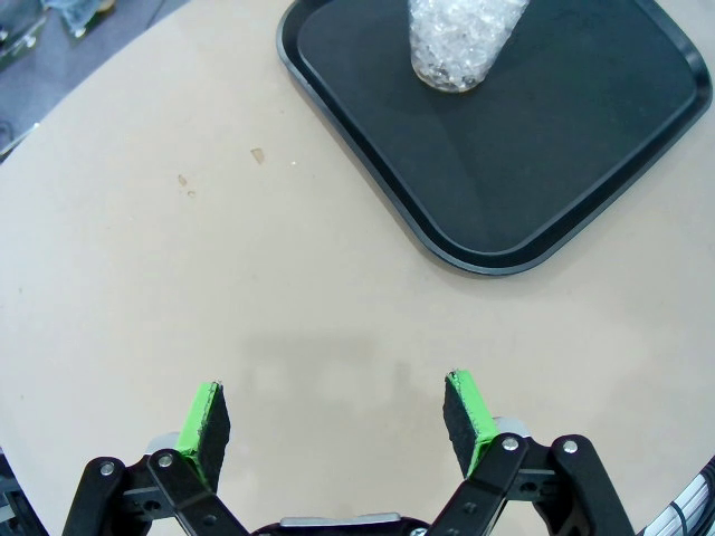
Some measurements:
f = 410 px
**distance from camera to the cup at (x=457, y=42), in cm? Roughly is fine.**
19 cm

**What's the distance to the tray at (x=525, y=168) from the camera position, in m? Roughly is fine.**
0.24 m

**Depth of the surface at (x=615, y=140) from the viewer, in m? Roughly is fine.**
0.24 m

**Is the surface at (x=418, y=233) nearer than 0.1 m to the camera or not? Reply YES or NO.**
NO

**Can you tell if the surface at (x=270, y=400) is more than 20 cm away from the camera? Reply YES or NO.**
YES

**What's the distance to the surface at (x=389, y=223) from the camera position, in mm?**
253 mm

